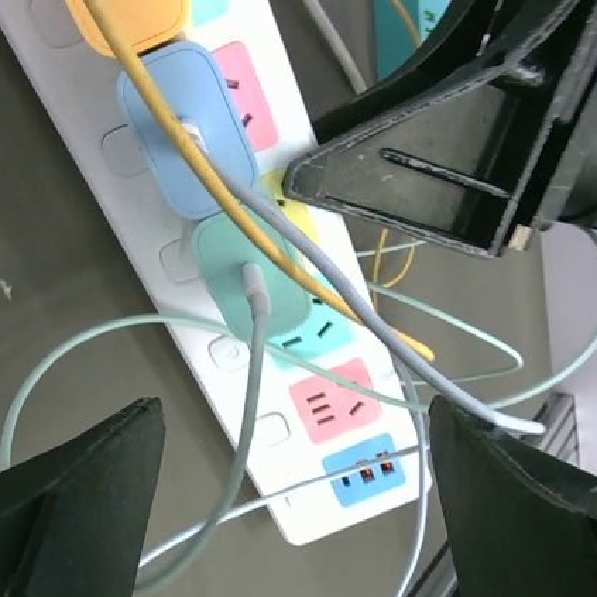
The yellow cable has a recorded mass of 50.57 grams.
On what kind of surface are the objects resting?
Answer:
A plain grey-brown surface
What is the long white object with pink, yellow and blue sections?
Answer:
It is a power strip with several sockets.
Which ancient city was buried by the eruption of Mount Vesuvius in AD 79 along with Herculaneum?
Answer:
The city of Pompeii was buried along with Herculaneum.
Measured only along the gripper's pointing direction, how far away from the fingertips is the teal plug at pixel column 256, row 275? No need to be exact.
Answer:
approximately 4cm
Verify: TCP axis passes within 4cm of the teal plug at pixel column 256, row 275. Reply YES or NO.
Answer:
YES
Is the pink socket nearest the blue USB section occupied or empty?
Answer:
Empty
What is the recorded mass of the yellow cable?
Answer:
The recorded mass of the yellow cable is 50.57 grams.
